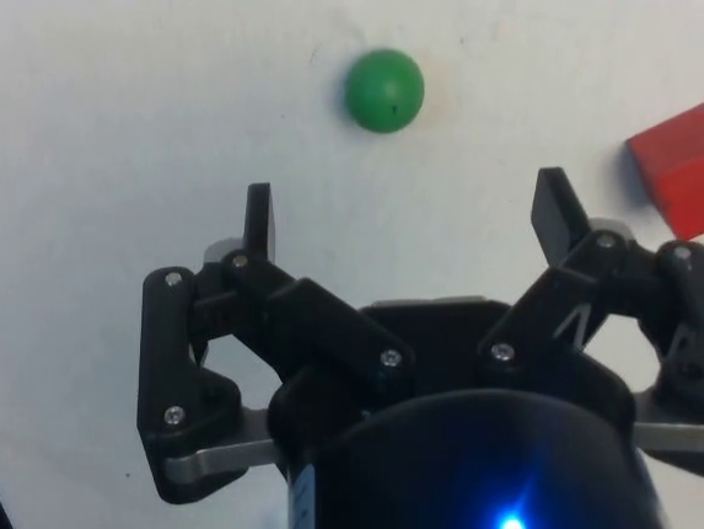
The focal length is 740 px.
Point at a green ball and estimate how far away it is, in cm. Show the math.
Location: (383, 90)
Opposite edges: (383, 48), (383, 133)
Span in pixels = 133 − 48 = 85 px
Actual span ≈ 4.3 cm
Depth = focal length × actual span ÷ span in pixels = 740 × 4.3 ÷ 85 = 37.4 cm
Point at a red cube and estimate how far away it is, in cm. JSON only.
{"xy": [673, 175], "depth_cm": 39.9}
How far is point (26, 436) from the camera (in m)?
0.609
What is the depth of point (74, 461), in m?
0.623
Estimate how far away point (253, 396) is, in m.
0.571
